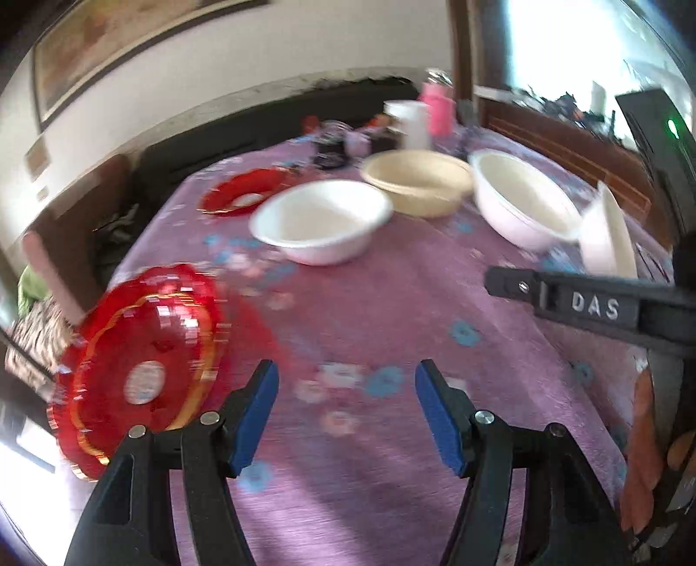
far object the spot at pixel (287,180) vs the spot at pixel (317,313): the spot at pixel (287,180)
the spot at pixel (305,388)–the spot at pixel (177,346) distance: 124 mm
the spot at pixel (305,80) distance from viewpoint: 1254 mm
the spot at pixel (317,313) ↔ the spot at pixel (287,180) distance: 248 mm
